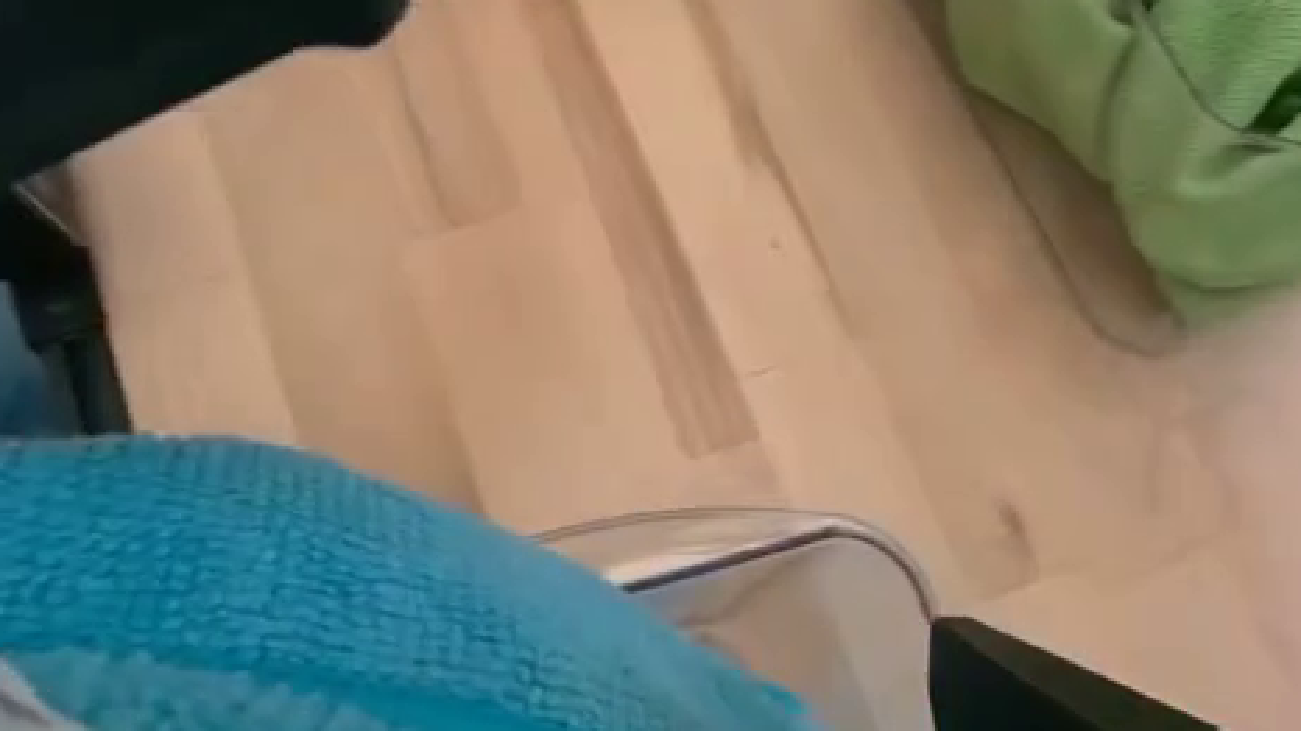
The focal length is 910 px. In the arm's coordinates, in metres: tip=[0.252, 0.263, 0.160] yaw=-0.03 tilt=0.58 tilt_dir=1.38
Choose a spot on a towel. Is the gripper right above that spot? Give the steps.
Towel: at (1271, 104)
Spot straight below the gripper: (588, 665)
Gap right in the image ≈ 0.212 m
Gap up in the image ≈ 0.173 m
Image right, in the arm's axes = (cos(yaw), sin(yaw)) = (cos(-0.03), sin(-0.03)) = (1.000, -0.030)
Image up, in the arm's axes = (-sin(yaw), cos(yaw)) = (0.030, 1.000)
Move = gap right × image right + gap up × image up = 0.212 × (1.000, -0.030) + 0.173 × (0.030, 1.000) = (0.217, 0.167) m
Goal = tip + move = (0.252, 0.263) + (0.217, 0.167) = (0.469, 0.430) m
Distance to move = √(0.217² + 0.167²) = 0.274 m
Lined up (within 0.02 m)? 0.274 ≥ 0.02, so no
